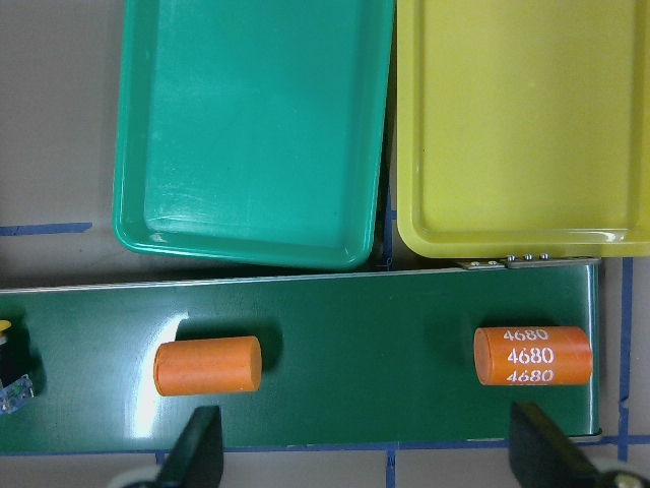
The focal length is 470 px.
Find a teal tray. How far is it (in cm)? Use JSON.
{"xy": [254, 99], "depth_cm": 46.6}
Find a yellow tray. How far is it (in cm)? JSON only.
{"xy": [524, 94], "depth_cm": 45.5}
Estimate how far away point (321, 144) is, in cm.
46.6
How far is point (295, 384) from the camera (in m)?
0.417
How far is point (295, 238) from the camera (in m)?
0.474
